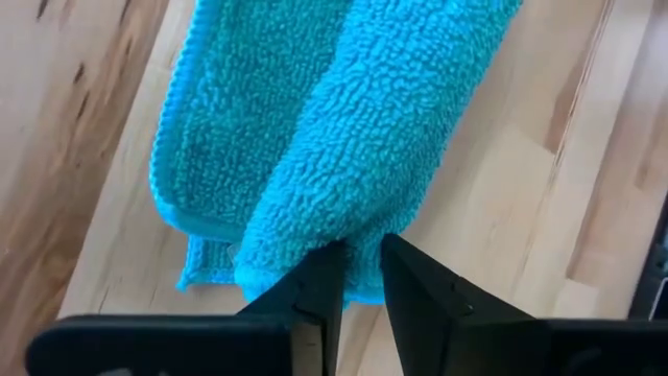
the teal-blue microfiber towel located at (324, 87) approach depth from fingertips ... 14 mm
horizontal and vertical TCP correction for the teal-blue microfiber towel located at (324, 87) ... left 14 mm and up 50 mm
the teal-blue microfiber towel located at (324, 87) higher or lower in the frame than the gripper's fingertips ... higher
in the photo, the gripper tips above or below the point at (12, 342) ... above
